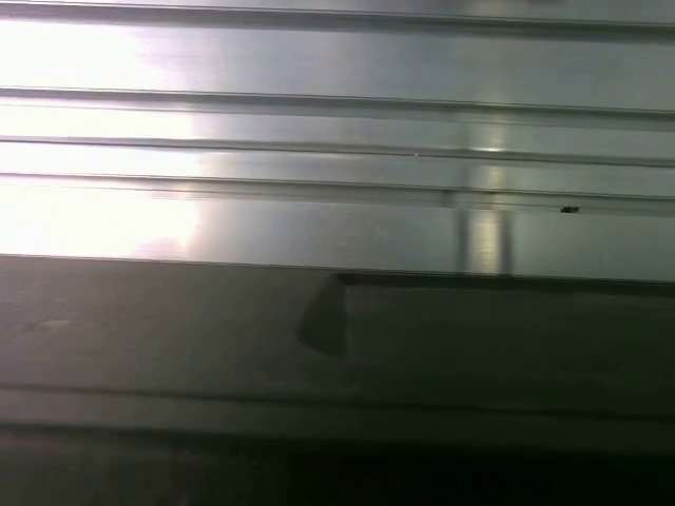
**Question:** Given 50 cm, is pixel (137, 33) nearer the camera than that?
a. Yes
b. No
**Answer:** a. Yes

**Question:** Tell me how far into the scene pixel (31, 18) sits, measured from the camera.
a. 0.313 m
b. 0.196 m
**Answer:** b. 0.196 m

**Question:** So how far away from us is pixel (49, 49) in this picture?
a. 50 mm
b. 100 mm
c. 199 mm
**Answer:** c. 199 mm

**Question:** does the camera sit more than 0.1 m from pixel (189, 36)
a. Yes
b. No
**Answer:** a. Yes

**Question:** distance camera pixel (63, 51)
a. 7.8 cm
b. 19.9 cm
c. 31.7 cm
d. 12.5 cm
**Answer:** b. 19.9 cm

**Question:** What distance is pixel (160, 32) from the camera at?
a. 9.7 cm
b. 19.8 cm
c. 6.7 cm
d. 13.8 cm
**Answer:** b. 19.8 cm

